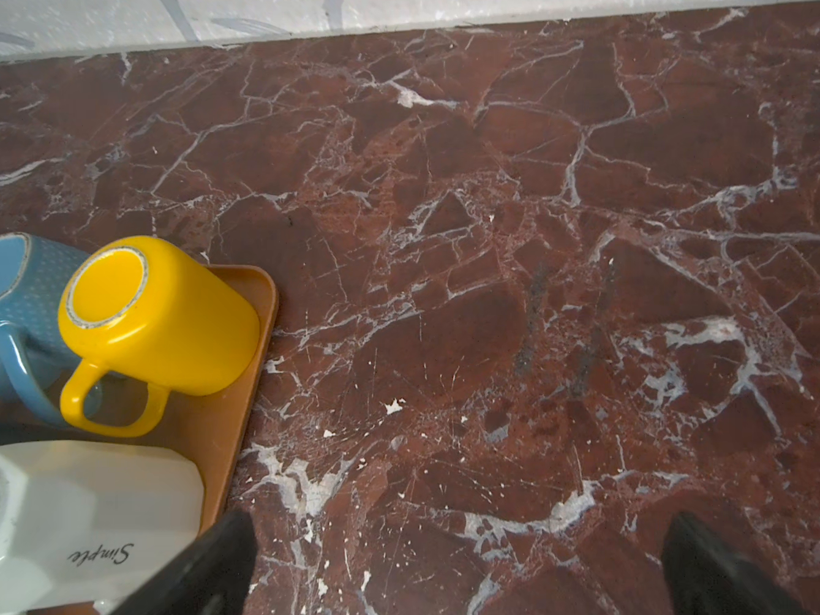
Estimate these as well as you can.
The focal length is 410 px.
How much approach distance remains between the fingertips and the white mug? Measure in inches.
2.7 inches
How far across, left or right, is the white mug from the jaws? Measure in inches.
Left by 7.3 inches
